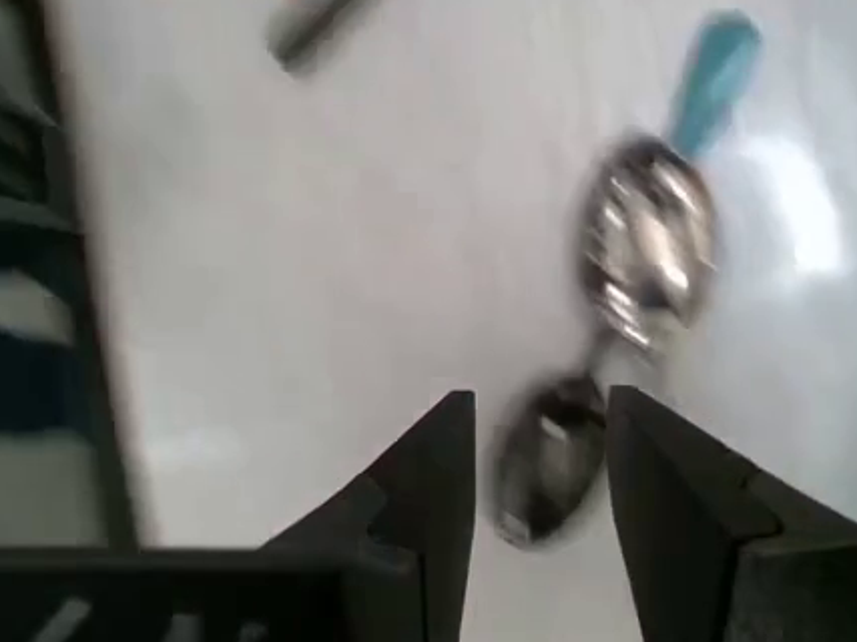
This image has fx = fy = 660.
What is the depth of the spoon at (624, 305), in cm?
20.6
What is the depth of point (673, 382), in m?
0.20
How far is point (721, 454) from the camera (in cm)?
8.1
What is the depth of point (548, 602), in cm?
20.8
